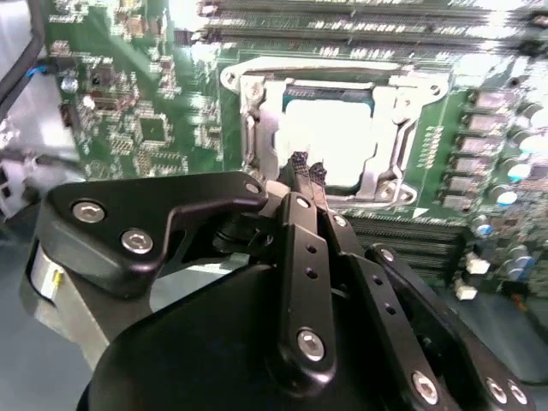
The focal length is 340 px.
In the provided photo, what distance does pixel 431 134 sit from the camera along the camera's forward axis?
0.162 m

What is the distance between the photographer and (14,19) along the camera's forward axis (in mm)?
176

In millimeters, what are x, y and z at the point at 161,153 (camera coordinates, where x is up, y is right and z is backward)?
(28, -63, -191)

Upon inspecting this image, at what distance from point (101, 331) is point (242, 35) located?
133 mm

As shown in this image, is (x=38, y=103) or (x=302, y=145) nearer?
(x=302, y=145)

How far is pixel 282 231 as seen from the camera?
100 millimetres

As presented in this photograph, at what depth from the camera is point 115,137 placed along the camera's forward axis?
7.50 inches

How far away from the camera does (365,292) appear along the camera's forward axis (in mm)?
87

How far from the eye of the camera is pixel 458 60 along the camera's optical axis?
143mm

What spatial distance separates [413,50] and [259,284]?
0.402ft

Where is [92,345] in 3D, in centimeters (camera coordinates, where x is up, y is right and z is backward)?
(-2.7, -3.4, -6.4)

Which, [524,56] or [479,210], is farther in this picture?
[479,210]

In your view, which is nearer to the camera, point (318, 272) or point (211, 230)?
point (318, 272)

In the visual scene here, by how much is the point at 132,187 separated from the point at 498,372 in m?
0.102

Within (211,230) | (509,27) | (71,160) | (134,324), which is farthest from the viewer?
(71,160)

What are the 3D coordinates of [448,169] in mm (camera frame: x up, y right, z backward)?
(17, 88, -169)

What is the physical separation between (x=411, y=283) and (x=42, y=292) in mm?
101

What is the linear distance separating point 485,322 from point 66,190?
215mm

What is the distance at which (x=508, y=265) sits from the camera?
0.191 meters

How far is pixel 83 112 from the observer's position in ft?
0.608

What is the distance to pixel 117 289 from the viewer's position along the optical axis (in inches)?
2.68

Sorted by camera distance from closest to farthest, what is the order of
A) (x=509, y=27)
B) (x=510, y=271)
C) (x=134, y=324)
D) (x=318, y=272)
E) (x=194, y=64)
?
1. (x=134, y=324)
2. (x=318, y=272)
3. (x=509, y=27)
4. (x=194, y=64)
5. (x=510, y=271)

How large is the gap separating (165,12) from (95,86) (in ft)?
0.165
